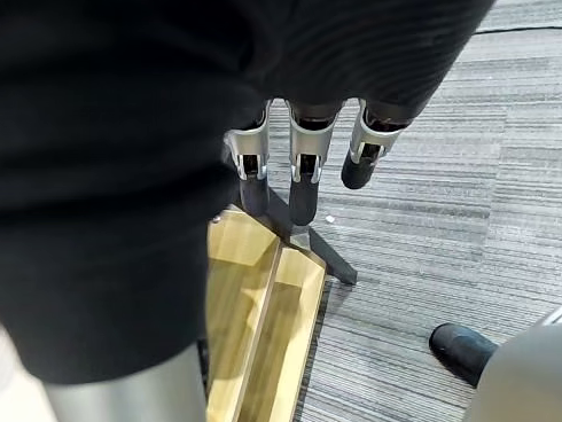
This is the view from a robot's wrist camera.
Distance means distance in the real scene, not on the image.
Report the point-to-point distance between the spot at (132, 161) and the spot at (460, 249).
58.7 cm
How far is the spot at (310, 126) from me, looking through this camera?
11.9 cm
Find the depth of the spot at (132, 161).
4.7 cm
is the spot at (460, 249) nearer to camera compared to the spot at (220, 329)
no
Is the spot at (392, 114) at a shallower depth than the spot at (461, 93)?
yes
